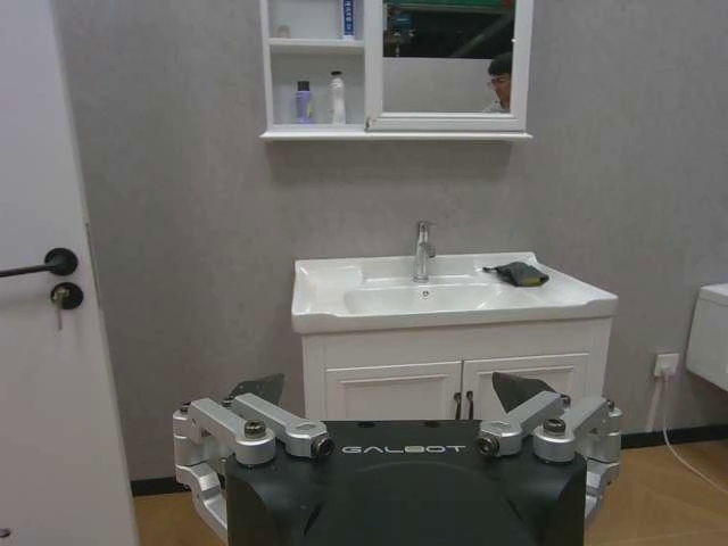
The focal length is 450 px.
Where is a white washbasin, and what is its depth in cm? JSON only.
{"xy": [355, 295], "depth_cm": 134.8}
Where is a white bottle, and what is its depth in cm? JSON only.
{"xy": [337, 84], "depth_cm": 126.8}
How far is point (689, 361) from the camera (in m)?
1.684
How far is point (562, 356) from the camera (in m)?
1.115
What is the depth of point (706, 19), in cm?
142.9
